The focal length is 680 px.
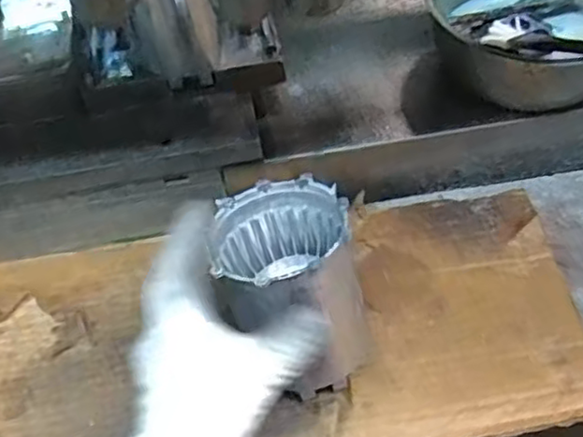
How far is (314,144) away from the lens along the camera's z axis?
1.909ft

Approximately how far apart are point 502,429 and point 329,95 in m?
0.318

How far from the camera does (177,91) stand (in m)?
0.548

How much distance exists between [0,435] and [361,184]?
1.102 feet

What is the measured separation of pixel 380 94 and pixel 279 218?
188mm

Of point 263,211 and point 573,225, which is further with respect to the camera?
point 573,225

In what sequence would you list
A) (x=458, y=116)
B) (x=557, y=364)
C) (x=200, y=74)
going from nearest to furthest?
(x=557, y=364), (x=200, y=74), (x=458, y=116)

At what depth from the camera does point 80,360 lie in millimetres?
524

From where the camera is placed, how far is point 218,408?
15.93 inches

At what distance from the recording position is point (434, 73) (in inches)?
24.17

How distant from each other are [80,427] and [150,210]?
0.550ft

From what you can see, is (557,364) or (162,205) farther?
(162,205)

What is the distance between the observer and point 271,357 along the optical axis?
0.400 meters

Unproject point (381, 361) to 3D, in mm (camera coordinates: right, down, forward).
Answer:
(67, 104, 492)

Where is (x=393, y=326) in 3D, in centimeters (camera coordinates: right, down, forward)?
(7.9, 8.1, 50.9)

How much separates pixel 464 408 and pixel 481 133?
0.243 meters

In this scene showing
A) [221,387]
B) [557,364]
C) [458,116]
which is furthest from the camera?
[458,116]

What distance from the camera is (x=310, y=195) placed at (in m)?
0.469

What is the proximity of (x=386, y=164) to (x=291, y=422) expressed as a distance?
24.0cm

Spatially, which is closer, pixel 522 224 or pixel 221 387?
pixel 221 387

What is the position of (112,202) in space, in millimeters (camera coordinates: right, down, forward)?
(-137, -13, 552)

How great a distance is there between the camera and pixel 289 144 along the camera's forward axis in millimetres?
588

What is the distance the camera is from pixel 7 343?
0.541 m
